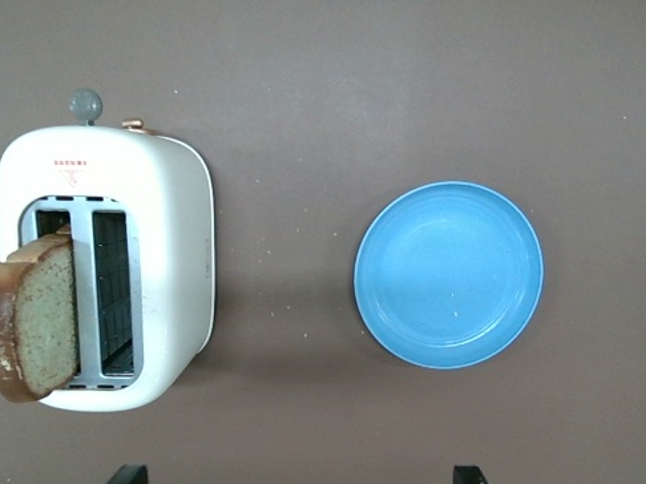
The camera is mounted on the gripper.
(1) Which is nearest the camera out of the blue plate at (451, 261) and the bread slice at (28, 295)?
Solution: The bread slice.
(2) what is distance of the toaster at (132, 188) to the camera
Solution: 14.8 inches.
